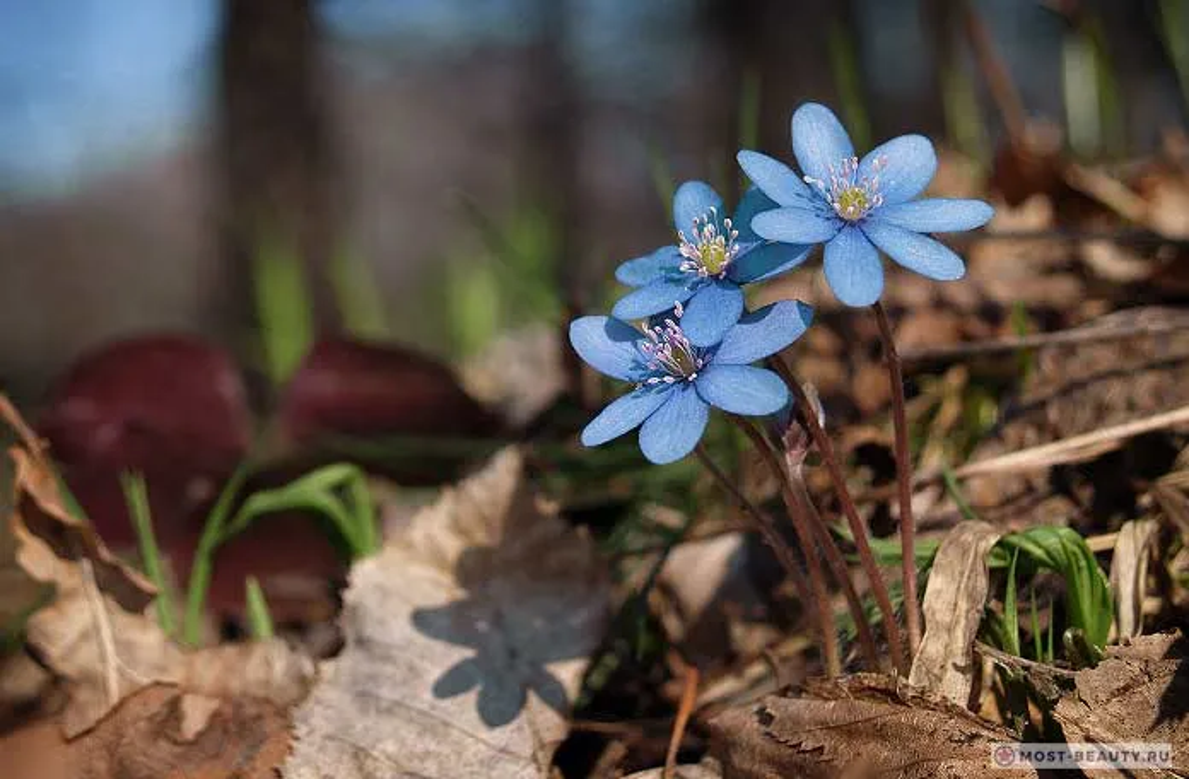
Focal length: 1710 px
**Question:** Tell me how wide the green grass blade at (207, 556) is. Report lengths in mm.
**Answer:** 3 mm

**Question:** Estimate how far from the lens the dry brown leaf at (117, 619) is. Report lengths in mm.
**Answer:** 244 mm

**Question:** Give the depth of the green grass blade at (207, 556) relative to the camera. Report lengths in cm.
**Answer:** 25.5 cm

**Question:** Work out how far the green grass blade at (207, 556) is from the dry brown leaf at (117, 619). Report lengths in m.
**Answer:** 0.017 m

